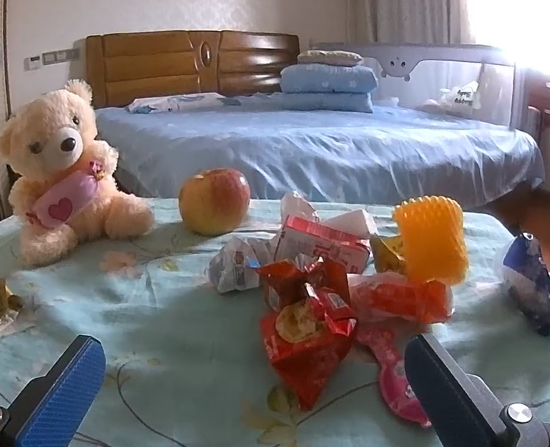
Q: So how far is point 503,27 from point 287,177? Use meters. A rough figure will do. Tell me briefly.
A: Roughly 2.68 metres in a straight line.
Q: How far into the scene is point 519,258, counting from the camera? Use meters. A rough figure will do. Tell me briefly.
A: Approximately 0.29 metres.
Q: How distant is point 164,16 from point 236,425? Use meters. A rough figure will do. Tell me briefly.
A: 2.68 metres or so.
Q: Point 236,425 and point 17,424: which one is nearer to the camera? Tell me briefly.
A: Point 17,424 is the nearer one.
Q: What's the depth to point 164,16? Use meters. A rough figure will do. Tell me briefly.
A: Point 164,16 sits about 2.21 metres away.
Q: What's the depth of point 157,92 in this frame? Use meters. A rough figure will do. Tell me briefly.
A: I'd estimate 2.28 metres.
